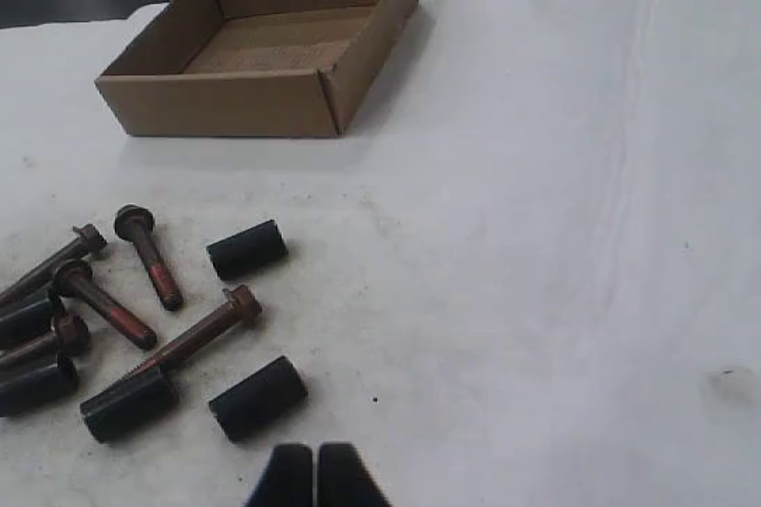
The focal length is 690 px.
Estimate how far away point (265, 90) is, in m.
0.373
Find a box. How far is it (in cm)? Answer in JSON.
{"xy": [276, 42], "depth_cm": 47.3}
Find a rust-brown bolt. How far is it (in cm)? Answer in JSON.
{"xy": [67, 335], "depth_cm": 31.1}
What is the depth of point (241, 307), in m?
0.292
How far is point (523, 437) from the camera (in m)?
0.228
